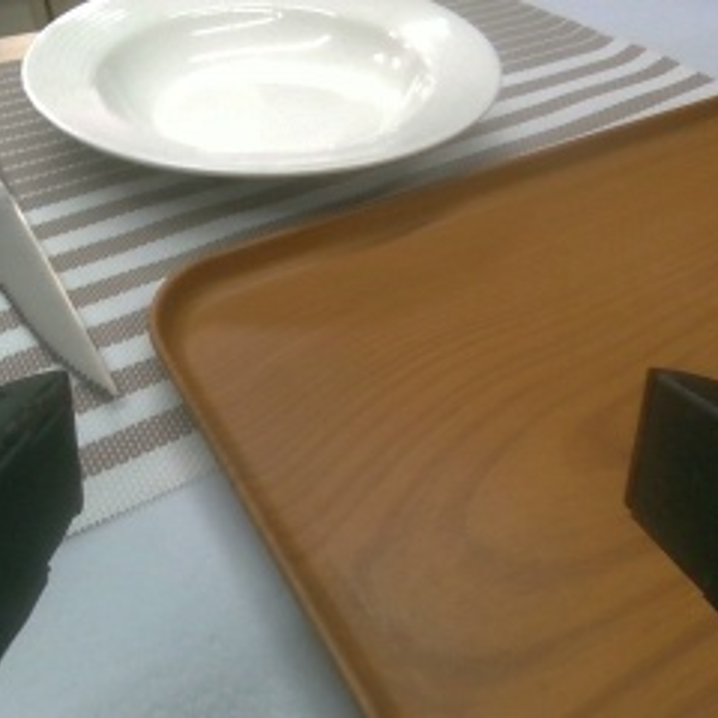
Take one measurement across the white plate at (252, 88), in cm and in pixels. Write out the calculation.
True span ~ 19.8 cm
Opposite edges: (25, 88), (498, 88)
Span in the image = 498 - 25 = 473 px
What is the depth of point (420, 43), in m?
0.32
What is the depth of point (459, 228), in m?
0.26
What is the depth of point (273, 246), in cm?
23.5
